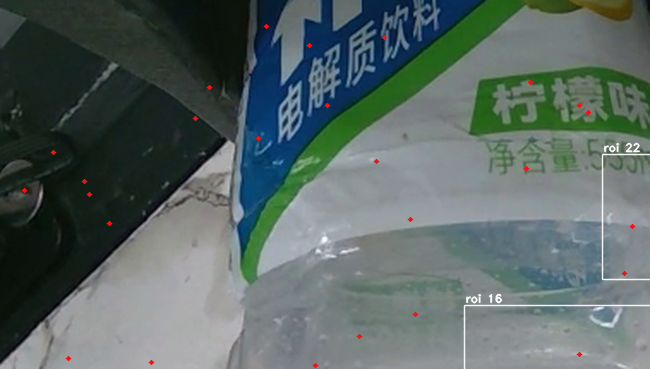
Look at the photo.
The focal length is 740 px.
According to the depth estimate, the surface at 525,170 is 8.0 cm from the camera.
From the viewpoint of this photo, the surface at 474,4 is 9.0 cm away.
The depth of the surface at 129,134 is 32.7 cm.
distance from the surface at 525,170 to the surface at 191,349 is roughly 23.5 cm
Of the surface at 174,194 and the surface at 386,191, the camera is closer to the surface at 386,191.
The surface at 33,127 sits 35.1 cm from the camera.
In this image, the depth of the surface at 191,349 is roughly 29.3 cm.
